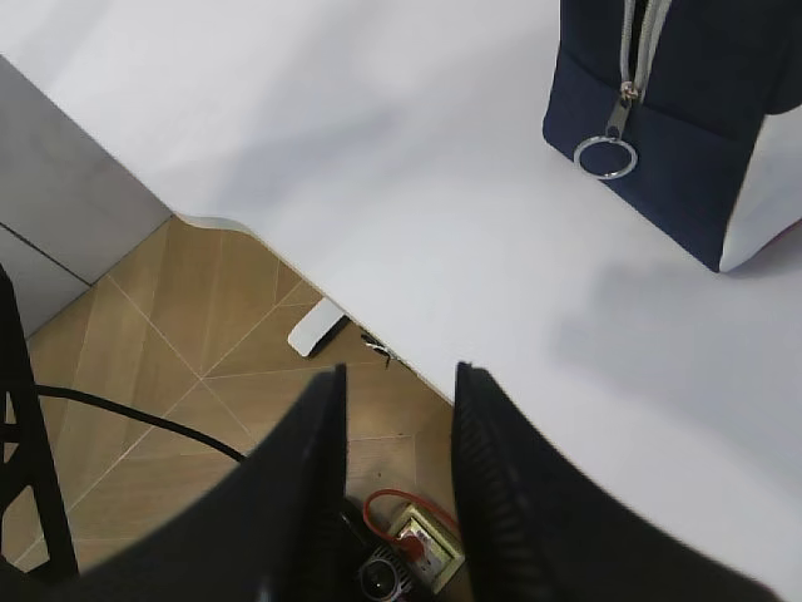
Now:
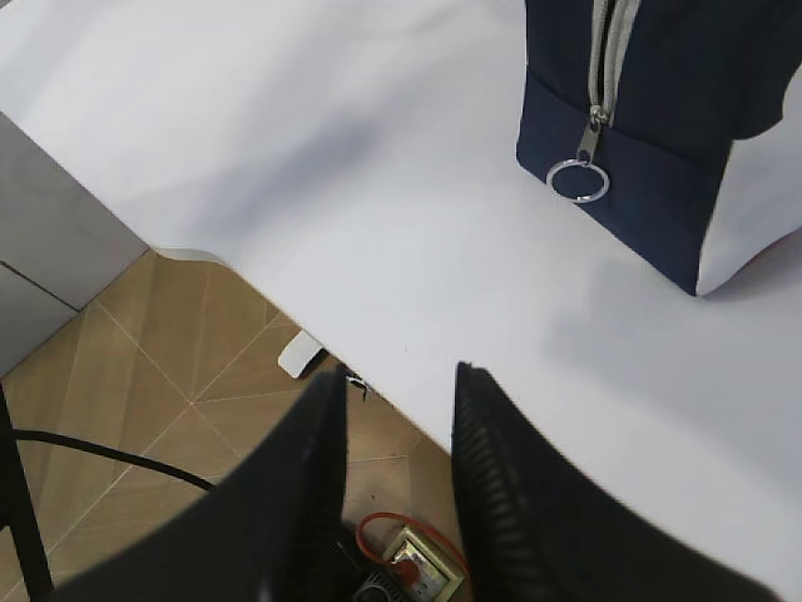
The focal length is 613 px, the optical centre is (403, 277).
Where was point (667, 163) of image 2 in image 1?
[697, 139]
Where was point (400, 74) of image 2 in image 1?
[425, 51]
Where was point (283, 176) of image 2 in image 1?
[308, 149]
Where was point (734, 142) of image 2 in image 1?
[766, 117]
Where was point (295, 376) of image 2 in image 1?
[304, 355]
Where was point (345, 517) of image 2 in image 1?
[350, 494]
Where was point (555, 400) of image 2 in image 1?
[575, 372]
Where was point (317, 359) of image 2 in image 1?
[329, 336]
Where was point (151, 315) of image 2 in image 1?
[162, 291]
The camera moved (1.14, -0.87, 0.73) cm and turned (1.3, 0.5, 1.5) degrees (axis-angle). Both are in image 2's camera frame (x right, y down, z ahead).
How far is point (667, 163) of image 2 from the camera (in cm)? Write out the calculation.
Match in image 1: (697, 139)
Lens distortion: small
With the camera's turn undone = (697, 139) rotated by (-1.3, -0.5, -1.5) degrees = (686, 147)
Shift in x = 686 - 667 = 19 px
Pixels from centre = 686 - 403 = 283 px
Depth = (focal length * move right - pixels from centre * move ahead) / shift = (613 * 1.14 - 283 * 0.73) / 19 = (698.82 - 206.59) / 19 = 492.23 / 19 = 25.9 cm
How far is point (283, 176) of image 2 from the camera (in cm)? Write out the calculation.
Match in image 1: (308, 149)
Lens distortion: small
With the camera's turn undone = (308, 149) rotated by (-1.3, -0.5, -1.5) degrees = (300, 166)
Shift in x = 300 - 283 = 17 px
Pixels from centre = 300 - 403 = -103 px
Depth = (focal length * move right - pixels from centre * move ahead) / shift = (613 * 1.14 - (-103) * 0.73) / 17 = (698.82 - (-75.19)) / 17 = 774.01 / 17 = 45.5 cm
